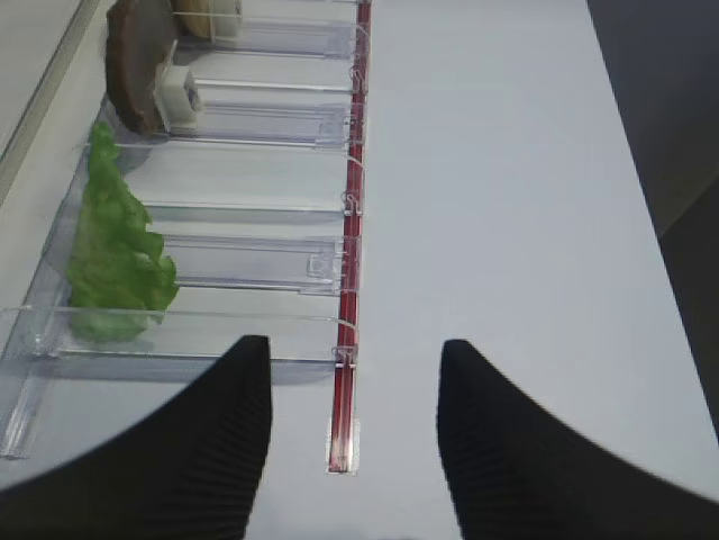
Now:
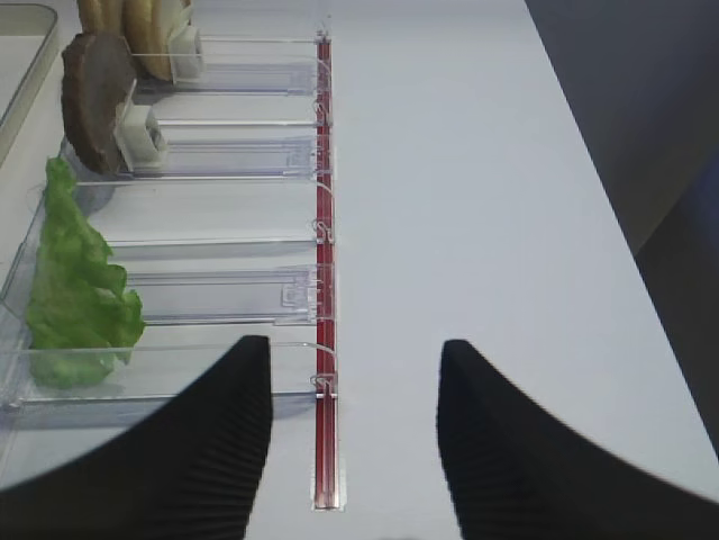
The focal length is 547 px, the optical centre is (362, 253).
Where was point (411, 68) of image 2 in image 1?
[452, 36]
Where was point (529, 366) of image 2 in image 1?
[545, 352]
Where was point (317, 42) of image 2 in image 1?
[357, 2]
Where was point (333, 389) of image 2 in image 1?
[352, 360]
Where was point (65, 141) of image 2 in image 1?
[106, 99]
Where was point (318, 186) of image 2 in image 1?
[348, 158]
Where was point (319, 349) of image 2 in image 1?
[340, 323]
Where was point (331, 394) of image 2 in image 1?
[350, 364]
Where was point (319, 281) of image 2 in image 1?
[345, 253]
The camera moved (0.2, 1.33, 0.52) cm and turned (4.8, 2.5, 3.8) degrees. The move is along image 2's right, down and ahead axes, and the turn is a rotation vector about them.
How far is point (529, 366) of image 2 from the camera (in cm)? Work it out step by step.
Match in image 1: (545, 352)
Lens distortion: small
Without the rotation = (545, 352) rotated by (-4.8, -2.5, -3.8) degrees = (530, 387)
Shift in y = 387 - 366 = 21 px
Pixels from centre = 387 - 253 = 134 px
Depth = (focal length * move down - pixels from centre * move ahead) / shift = (547 * 1.33 - 134 * 0.52) / 21 = (727.51 - 69.68) / 21 = 657.83 / 21 = 31.3 cm
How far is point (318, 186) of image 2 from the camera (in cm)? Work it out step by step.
Match in image 1: (348, 158)
Lens distortion: small
Without the rotation = (348, 158) rotated by (-4.8, -2.5, -3.8) degrees = (320, 206)
Shift in y = 206 - 186 = 20 px
Pixels from centre = 206 - 253 = -47 px
Depth = (focal length * move down - pixels from centre * move ahead) / shift = (547 * 1.33 - (-47) * 0.52) / 20 = (727.51 - (-24.44)) / 20 = 751.95 / 20 = 37.6 cm
